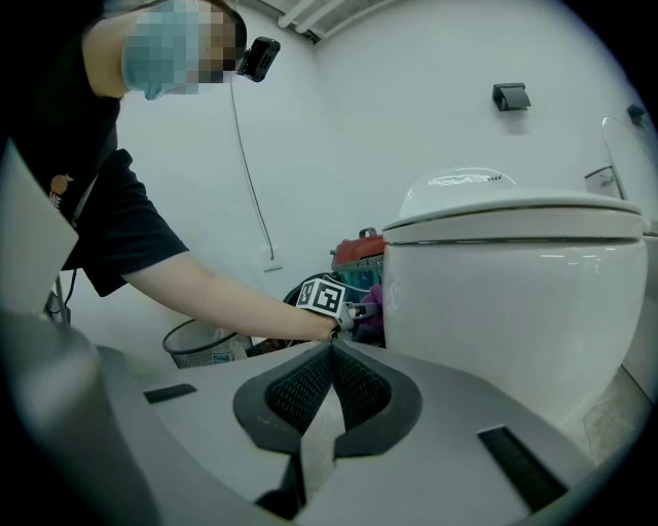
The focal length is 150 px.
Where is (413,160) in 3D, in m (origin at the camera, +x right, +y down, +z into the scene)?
(0.456, -0.562, 0.713)

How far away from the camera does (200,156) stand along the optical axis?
42.6cm

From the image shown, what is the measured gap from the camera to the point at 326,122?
81.1 centimetres

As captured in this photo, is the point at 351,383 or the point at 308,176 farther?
the point at 308,176

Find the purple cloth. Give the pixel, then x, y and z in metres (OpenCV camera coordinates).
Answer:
(376, 295), at (0.117, 0.086, 0.388)

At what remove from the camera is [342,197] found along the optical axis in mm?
904

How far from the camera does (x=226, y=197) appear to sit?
1.691 feet

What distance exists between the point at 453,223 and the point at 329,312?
0.260 m

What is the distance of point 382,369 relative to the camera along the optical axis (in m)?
0.068

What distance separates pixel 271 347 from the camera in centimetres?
47.2

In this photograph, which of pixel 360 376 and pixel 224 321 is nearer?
pixel 360 376

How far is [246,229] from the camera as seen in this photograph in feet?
1.879

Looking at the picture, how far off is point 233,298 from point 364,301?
30.0 cm

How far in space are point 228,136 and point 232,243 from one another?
1.589ft

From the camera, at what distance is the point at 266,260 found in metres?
0.633

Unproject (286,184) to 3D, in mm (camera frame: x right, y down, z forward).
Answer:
(-217, -375, 689)

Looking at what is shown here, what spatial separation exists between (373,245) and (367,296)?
10.41 inches

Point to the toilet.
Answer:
[514,288]

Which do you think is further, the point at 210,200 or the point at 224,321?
the point at 210,200
